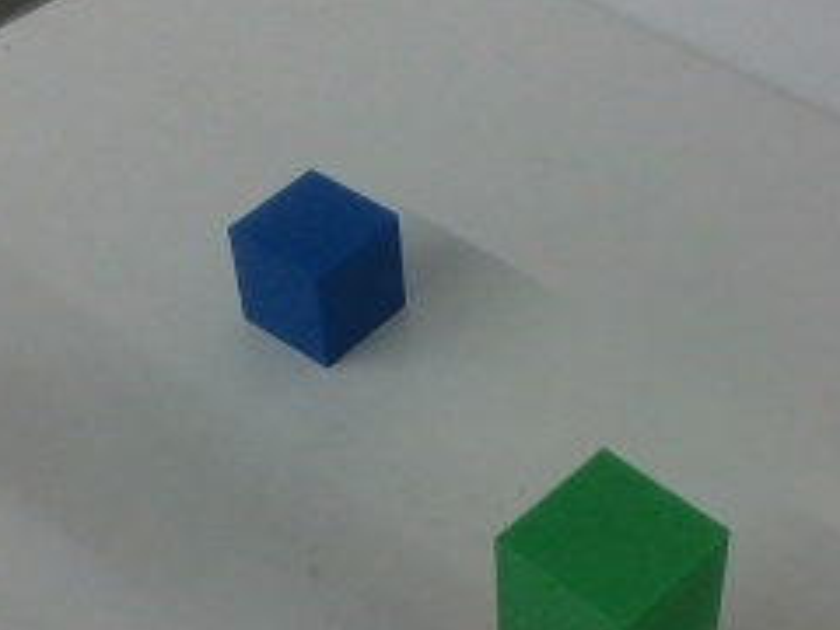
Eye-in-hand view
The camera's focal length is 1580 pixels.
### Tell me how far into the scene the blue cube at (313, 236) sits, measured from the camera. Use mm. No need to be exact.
635 millimeters

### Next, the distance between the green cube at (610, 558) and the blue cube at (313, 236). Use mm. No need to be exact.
236 millimeters

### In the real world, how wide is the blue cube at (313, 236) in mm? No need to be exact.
75 millimeters

